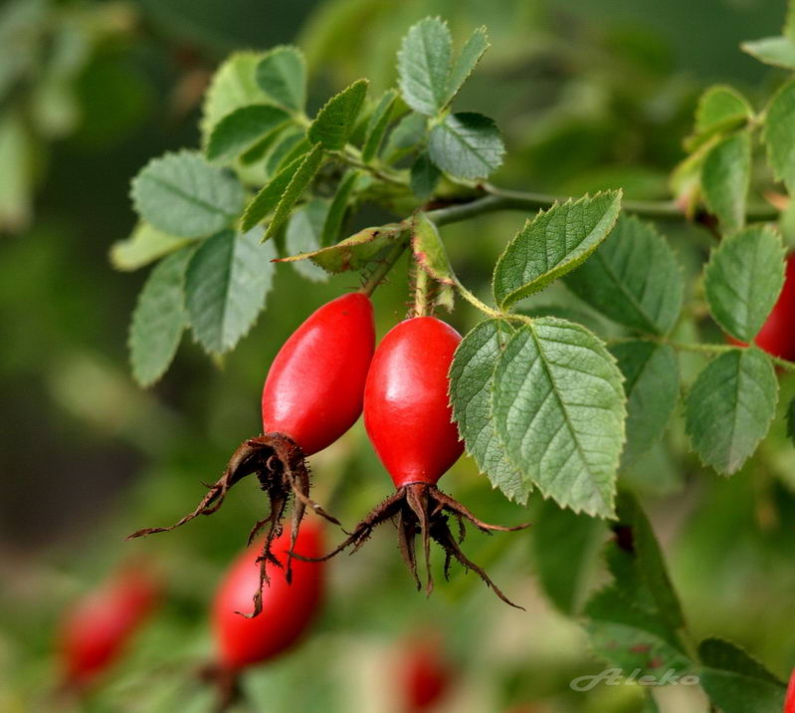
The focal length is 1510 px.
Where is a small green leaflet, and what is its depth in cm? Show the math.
Location: (562, 412)
Endpoints: (538, 319), (590, 514)
Size in the image = √((590 − 538)² + (514 − 319)²) = 202 px
Physical size ≈ 2.4 cm
Distance from the camera = focal length × physical size ÷ size in the image = 1510 × 2.4 ÷ 202 = 17.9 cm
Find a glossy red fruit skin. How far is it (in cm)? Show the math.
Location: (412, 400)
Endpoints: (412, 482), (414, 317)
Size in the image = √((414 − 412)² + (482 − 317)²) = 165 px
Physical size ≈ 2.0 cm
Distance from the camera = focal length × physical size ÷ size in the image = 1510 × 2.0 ÷ 165 = 18.3 cm
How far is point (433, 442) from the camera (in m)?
0.184
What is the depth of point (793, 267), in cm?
22.0
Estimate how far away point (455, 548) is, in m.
0.187
